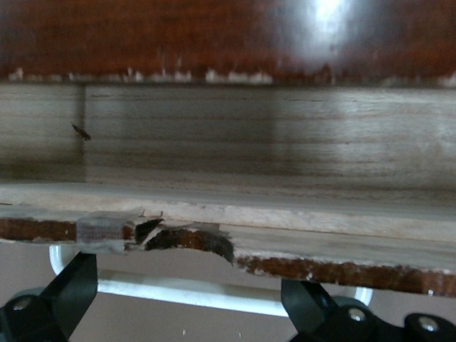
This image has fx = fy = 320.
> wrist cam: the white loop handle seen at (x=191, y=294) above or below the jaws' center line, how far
down: 0.8 inches
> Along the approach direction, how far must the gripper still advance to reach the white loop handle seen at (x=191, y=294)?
0.5 inches
